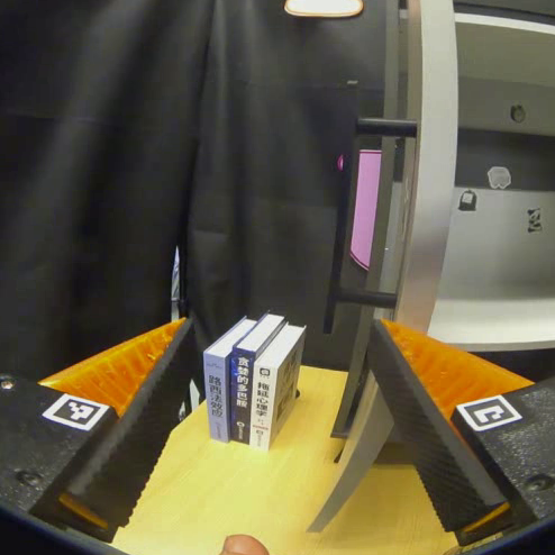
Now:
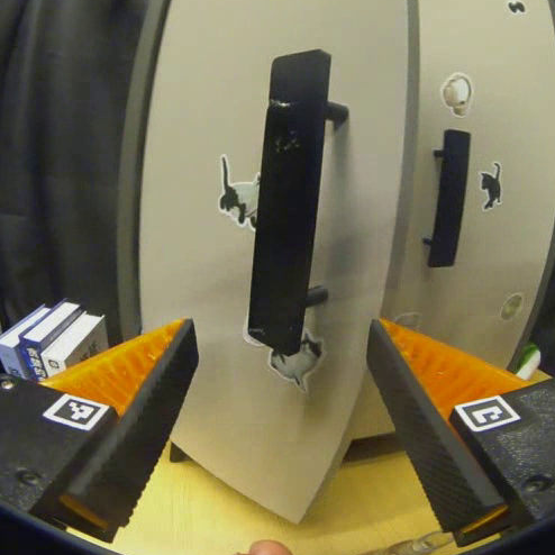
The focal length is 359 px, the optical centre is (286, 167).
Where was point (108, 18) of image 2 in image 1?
[297, 47]
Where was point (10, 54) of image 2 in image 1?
[201, 82]
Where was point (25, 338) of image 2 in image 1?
[238, 348]
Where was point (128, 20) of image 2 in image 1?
[321, 49]
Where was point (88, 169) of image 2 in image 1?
[289, 189]
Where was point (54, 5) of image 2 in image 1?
[237, 34]
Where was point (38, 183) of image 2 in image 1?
[238, 203]
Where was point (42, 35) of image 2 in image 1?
[230, 63]
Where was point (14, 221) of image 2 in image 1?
[211, 238]
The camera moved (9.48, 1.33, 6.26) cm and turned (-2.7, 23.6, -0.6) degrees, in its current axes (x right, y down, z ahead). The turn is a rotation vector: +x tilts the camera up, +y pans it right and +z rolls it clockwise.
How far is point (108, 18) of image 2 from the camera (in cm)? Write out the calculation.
Same point in image 1: (297, 47)
Lens distortion: too large to triangulate
Estimated depth ≈ 61.6 cm
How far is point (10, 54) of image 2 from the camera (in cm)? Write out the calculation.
Same point in image 1: (201, 82)
Lens distortion: too large to triangulate
Estimated depth ≈ 52.3 cm
